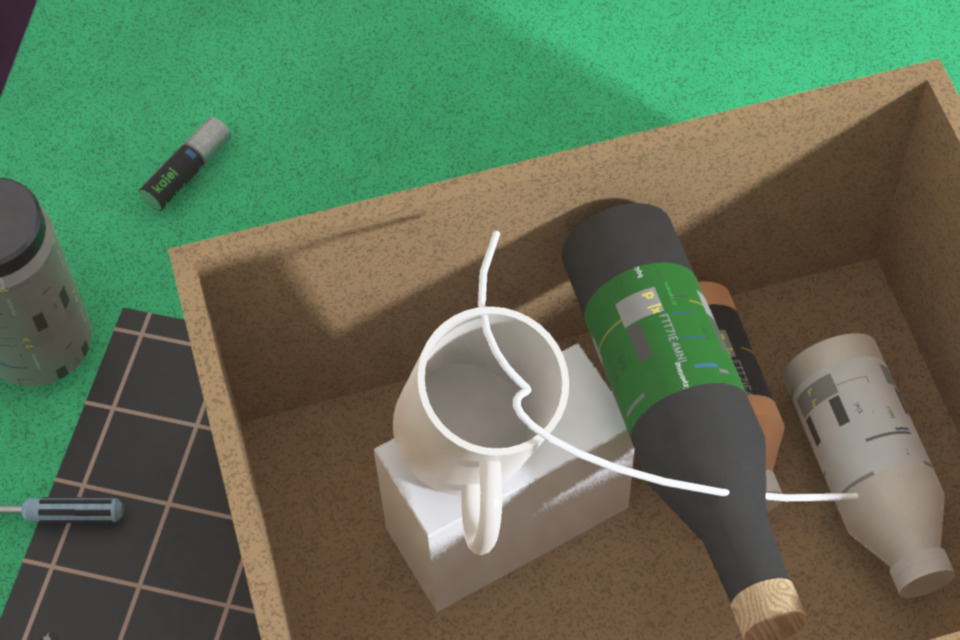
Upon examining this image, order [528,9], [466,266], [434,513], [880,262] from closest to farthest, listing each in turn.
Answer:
[434,513], [466,266], [880,262], [528,9]

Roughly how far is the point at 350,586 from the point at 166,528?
0.108 m

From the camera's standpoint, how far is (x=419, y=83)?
1.182 meters

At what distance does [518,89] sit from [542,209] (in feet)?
0.765

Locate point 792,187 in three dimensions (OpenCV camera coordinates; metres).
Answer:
(0.166, -0.071, 1.012)

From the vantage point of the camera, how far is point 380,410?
3.480 ft

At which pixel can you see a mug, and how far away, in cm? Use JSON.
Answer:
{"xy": [478, 411], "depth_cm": 93.3}

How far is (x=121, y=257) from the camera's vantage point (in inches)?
44.16

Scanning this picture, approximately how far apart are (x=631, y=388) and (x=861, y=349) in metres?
0.167

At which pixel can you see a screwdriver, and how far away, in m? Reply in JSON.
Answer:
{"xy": [68, 509], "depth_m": 1.023}

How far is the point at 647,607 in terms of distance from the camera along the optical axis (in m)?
0.997

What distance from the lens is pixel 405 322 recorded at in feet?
3.338

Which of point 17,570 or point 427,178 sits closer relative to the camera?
point 17,570

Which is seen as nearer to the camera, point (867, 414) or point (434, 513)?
point (434, 513)

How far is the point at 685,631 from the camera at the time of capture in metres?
0.990

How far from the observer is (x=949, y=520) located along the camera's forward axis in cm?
101.8

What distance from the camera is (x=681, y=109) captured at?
116.7cm

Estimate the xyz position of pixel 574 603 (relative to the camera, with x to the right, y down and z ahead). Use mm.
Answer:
(50, 149, 999)

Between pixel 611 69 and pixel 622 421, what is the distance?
0.317 metres
